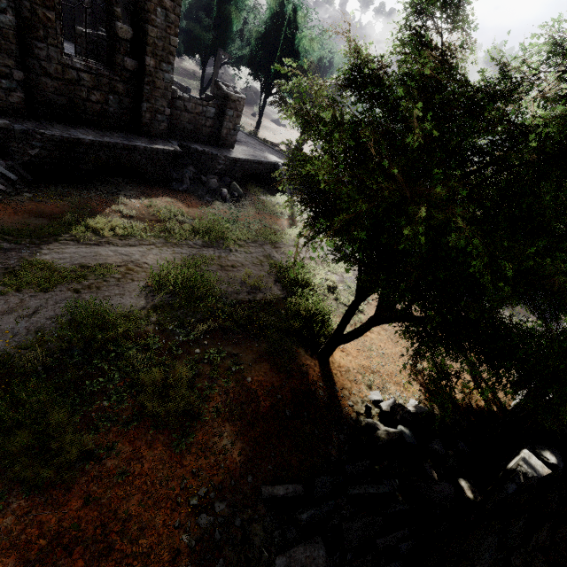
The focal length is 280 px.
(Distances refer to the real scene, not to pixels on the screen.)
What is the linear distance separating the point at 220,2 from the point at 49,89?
2669 centimetres

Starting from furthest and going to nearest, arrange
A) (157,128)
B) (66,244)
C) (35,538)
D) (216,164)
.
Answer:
(216,164) > (157,128) > (66,244) > (35,538)

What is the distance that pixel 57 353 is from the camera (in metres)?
5.20

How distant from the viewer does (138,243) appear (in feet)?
28.7

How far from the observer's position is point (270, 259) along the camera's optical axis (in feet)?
37.1

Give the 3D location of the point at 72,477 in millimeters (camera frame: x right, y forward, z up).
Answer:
(-2837, 3807, -2599)

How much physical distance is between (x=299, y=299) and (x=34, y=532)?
271 inches

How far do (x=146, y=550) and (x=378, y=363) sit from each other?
6834 mm

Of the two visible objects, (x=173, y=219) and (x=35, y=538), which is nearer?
(x=35, y=538)

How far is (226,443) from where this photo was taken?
5.05m

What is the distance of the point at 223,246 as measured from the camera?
10477 mm

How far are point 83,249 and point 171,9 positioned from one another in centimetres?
1049

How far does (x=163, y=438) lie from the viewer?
474cm

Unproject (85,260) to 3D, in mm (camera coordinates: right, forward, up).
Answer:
(-5088, 7285, 603)

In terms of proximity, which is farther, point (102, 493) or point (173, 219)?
point (173, 219)

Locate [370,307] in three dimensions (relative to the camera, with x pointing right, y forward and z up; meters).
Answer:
(3.47, 11.29, -0.97)

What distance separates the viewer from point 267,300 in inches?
356

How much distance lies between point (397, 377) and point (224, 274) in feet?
20.3

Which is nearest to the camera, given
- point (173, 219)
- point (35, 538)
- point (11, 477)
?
point (35, 538)

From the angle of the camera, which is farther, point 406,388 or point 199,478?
point 406,388

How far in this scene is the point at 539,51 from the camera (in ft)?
10.4

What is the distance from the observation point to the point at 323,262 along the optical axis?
1295 cm

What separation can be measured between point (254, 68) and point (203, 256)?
28.1 meters
